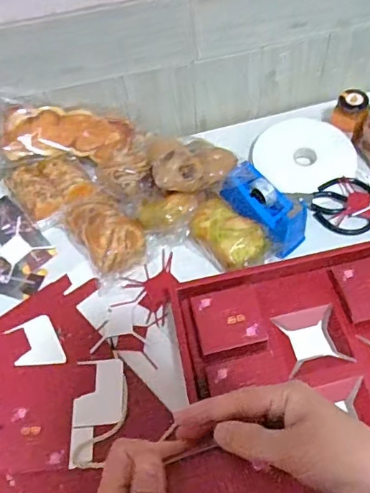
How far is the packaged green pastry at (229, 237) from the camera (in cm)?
71.9
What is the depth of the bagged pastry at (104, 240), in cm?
73.5
